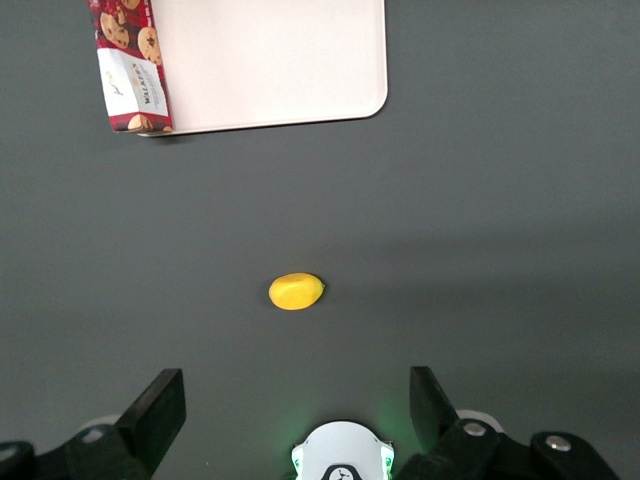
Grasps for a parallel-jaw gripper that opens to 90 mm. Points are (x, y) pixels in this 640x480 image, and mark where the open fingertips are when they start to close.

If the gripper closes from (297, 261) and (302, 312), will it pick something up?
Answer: Yes

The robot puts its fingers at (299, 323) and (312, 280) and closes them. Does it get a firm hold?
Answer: No

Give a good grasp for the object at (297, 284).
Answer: [[296, 261], [301, 312]]

